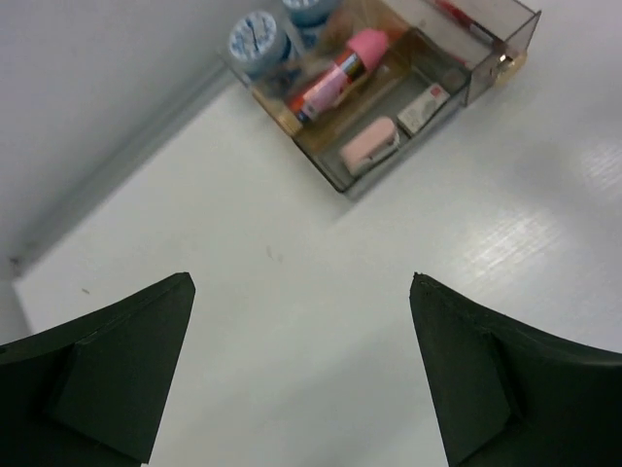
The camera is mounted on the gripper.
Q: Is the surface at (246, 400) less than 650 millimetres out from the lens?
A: Yes
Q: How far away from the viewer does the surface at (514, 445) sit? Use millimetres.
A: 73
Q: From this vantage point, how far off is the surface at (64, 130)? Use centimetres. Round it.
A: 49
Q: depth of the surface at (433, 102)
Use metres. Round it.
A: 0.39
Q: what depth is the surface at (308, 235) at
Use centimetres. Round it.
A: 43
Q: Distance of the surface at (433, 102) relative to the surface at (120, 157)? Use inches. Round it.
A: 17
